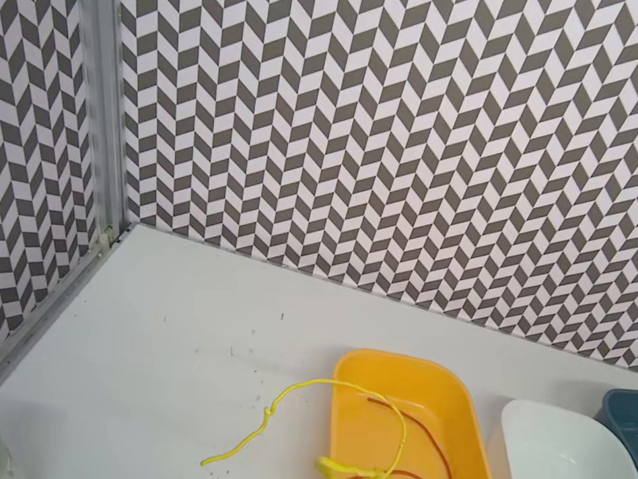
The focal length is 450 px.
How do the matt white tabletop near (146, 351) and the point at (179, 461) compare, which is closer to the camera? The point at (179, 461)
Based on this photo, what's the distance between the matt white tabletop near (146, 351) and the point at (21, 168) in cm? 23.0 cm
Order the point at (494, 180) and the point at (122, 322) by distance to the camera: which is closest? The point at (122, 322)
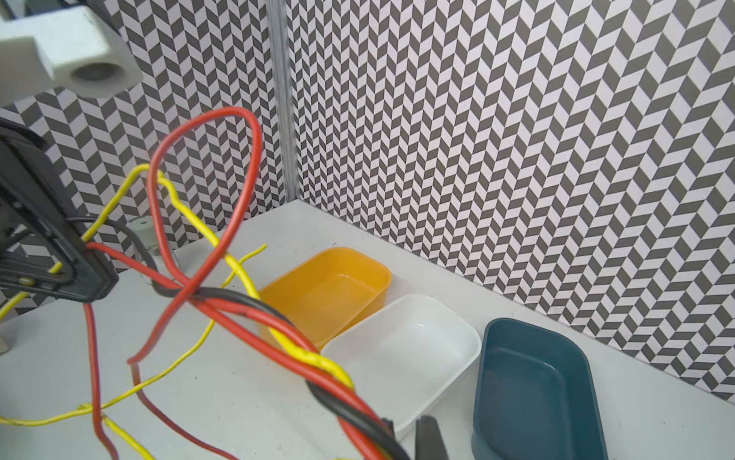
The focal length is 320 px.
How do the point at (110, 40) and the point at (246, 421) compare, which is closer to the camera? The point at (110, 40)
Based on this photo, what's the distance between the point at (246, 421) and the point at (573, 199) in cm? 62.6 cm
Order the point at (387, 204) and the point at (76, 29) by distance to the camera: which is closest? The point at (76, 29)
